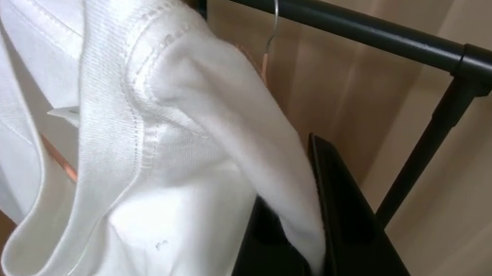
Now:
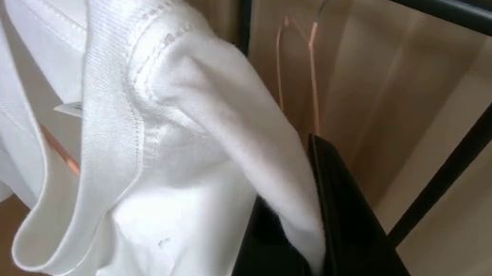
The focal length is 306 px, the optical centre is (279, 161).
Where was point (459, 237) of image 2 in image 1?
[425, 236]
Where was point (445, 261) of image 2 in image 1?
[415, 259]
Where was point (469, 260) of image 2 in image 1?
[437, 256]
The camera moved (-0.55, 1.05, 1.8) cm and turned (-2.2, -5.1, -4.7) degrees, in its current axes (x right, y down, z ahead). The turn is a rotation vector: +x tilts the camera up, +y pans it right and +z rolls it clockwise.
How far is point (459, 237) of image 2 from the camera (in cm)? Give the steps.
In image 1: (425, 236)
Lens distortion: small
Without the rotation = (425, 236) rotated by (2.2, 5.1, 4.7) degrees = (452, 240)
Parallax in x = 452 - 459 = -7 px, too small to triangulate
Depth: about 62.3 cm
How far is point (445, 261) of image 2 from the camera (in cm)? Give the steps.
In image 1: (415, 259)
Lens distortion: small
Without the rotation = (415, 259) rotated by (2.2, 5.1, 4.7) degrees = (439, 262)
Parallax in x = 439 - 445 = -6 px, too small to triangulate
Depth: about 68.4 cm
